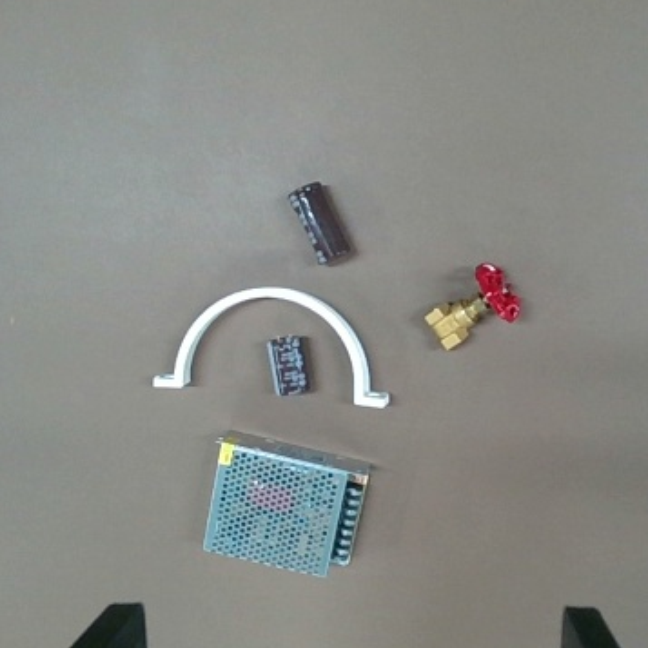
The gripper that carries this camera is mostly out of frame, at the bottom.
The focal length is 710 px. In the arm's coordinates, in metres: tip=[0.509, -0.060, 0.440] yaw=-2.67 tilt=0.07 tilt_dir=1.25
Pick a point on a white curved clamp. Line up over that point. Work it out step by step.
White curved clamp: at (365, 398)
Where the gripper would land: (411, 382)
Error right in the picture ~ -0.038 m
Error up in the picture ~ -0.010 m
Picture right, in the arm's axes = (cos(yaw), sin(yaw)) = (cos(-2.67), sin(-2.67)) = (-0.891, -0.454)
Picture up, in the arm's axes = (-sin(yaw), cos(yaw)) = (0.454, -0.891)
Move = error right * picture right + error up * picture up = -0.038 * (-0.891, -0.454) + (-0.010) * (0.454, -0.891) = (0.029, 0.026) m
Target = tip + move = (0.509, -0.060) + (0.029, 0.026) = (0.538, -0.034) m
Distance to move = sqrt(0.029**2 + 0.026**2) = 0.039 m
Lined up to begin with (within 0.02 m)? 0.039 >= 0.02, so no
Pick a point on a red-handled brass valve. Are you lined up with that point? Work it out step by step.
Red-handled brass valve: at (451, 318)
Where the gripper would land: (411, 382)
Error right in the picture ~ 0.034 m
Error up in the picture ~ 0.056 m
Picture right, in the arm's axes = (cos(yaw), sin(yaw)) = (cos(-2.67), sin(-2.67)) = (-0.891, -0.454)
Picture up, in the arm's axes = (-sin(yaw), cos(yaw)) = (0.454, -0.891)
Move = error right * picture right + error up * picture up = 0.034 * (-0.891, -0.454) + 0.056 * (0.454, -0.891) = (-0.005, -0.065) m
Target = tip + move = (0.509, -0.060) + (-0.005, -0.065) = (0.504, -0.125) m
Distance to move = sqrt((-0.005)**2 + (-0.065)**2) = 0.065 m
Lined up (within 0.02 m)? 0.065 >= 0.02, so no
